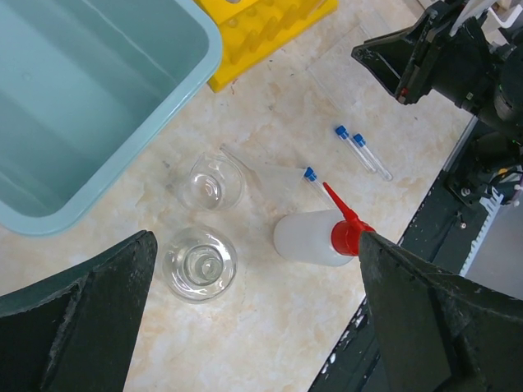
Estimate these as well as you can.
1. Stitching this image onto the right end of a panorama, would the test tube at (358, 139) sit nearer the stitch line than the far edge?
no
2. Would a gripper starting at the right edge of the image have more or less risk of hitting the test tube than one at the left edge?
more
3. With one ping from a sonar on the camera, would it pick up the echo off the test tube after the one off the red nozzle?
yes
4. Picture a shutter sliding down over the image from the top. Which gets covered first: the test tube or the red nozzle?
the test tube
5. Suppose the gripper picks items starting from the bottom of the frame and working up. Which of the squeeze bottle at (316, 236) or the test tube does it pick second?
the test tube
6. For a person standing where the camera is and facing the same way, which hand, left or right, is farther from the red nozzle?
left
